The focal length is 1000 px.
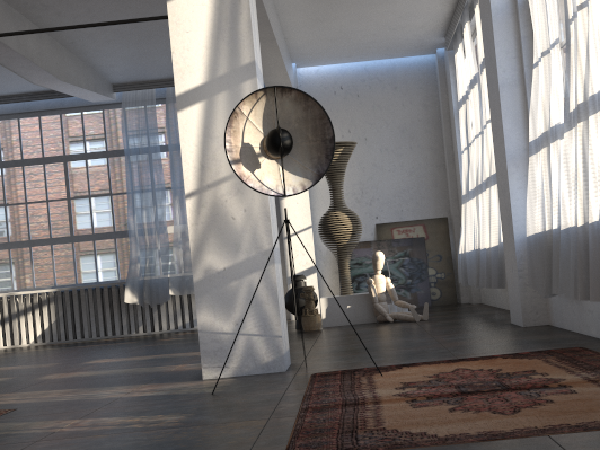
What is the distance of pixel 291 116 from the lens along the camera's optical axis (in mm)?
6703

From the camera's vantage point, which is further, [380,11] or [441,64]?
[441,64]

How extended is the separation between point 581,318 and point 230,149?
10.1 ft

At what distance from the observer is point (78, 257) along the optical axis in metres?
16.2

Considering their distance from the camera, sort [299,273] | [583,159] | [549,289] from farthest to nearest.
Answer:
[299,273] → [549,289] → [583,159]

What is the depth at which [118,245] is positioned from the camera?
16.1m

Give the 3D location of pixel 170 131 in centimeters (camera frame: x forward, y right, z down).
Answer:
(1588, -203, -147)

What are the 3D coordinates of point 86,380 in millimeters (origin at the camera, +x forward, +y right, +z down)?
(8001, -1700, 1242)

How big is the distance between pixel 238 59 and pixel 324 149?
1.03 meters

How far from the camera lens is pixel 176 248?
15497mm

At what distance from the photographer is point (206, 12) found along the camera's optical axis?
7167 millimetres

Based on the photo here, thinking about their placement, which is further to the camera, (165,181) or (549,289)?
(165,181)

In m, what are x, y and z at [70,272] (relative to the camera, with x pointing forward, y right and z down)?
(16.15, -3.67, 0.76)

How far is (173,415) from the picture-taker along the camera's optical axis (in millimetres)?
5190

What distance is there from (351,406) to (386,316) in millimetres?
7291

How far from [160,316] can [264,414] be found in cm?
1106

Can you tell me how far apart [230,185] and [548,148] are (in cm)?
260

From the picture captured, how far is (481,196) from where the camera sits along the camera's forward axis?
1216 centimetres

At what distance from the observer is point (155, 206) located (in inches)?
628

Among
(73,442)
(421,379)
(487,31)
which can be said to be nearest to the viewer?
(73,442)

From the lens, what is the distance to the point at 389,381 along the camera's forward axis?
5.65m

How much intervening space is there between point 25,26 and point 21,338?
5854 millimetres

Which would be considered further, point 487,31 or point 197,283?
point 487,31
